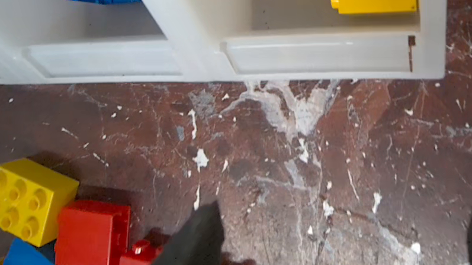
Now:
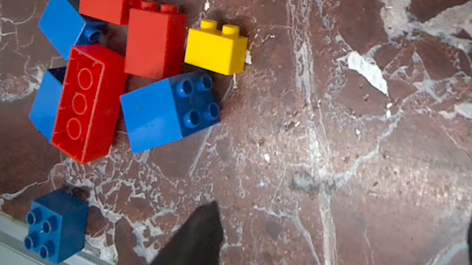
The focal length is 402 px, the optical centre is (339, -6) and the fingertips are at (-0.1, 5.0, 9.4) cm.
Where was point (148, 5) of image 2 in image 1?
[140, 249]
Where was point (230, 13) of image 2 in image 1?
[234, 256]
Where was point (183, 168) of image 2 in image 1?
out of view
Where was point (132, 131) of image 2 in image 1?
out of view
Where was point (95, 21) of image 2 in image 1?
out of view
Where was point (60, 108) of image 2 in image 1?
out of view
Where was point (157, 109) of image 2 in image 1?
out of view
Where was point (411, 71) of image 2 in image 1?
out of view
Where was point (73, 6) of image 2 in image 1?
[47, 257]
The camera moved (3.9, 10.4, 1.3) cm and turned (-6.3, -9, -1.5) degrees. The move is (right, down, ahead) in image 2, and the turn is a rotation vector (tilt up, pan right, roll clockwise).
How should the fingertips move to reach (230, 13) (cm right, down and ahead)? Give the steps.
Same point in image 1: (234, 256)
Lens distortion: small, but non-square pixels can throw off triangulation
Depth by eye ≈ 24.3 cm
Right of the camera = (x - centre x) * depth / focal length = (230 - 339) * 24.3 / 402 = -6.6 cm
Down from the camera = (y - centre y) * depth / focal length = (13 - (-6)) * 24.3 / 402 = 1.1 cm
Offset = (right, down, depth) - fingertips = (-6.6, 1.1, 24.3) - (-0.1, 5.0, 9.4) = (-6.5, -3.9, 14.9) cm
Between the fingers? no
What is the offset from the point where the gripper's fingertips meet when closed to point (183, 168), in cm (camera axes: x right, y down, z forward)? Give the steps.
Same point in image 1: out of view, so can't triangulate
Depth by eye ≈ 25.4 cm
Right of the camera ≈ -9.9 cm
Down from the camera ≈ 10.3 cm
Offset = (right, down, depth) - fingertips = (-9.9, 10.3, 25.4) - (-0.1, 5.0, 9.4) = (-9.8, 5.3, 16.0) cm
Between the fingers? no
